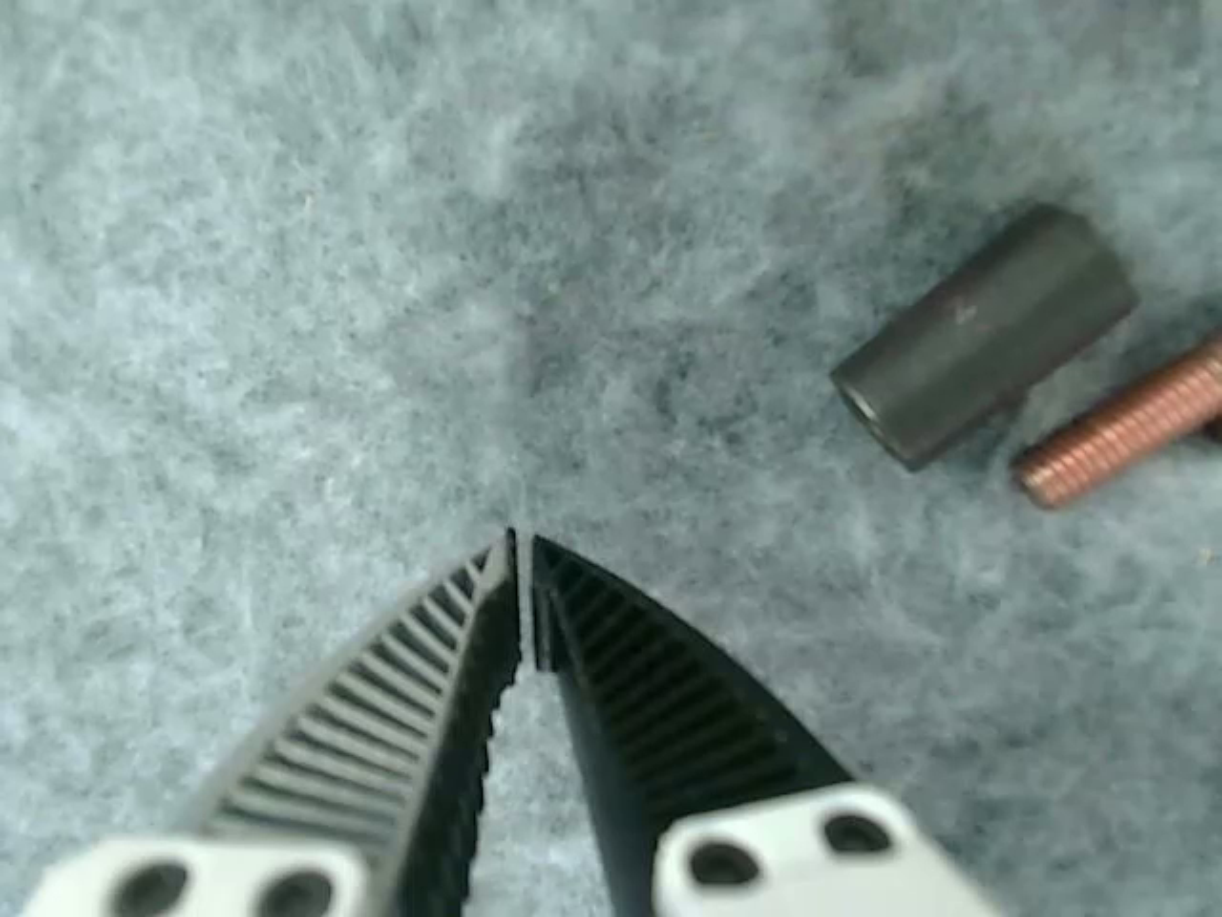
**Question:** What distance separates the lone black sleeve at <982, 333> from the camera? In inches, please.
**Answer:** 4.2 inches

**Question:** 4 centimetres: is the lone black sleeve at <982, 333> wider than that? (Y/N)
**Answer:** N

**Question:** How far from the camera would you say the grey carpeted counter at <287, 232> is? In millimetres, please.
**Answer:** 120 millimetres

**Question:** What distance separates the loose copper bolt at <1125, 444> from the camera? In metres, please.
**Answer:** 0.114 metres

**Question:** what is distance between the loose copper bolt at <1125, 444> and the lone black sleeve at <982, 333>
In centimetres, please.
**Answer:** 2.7 centimetres

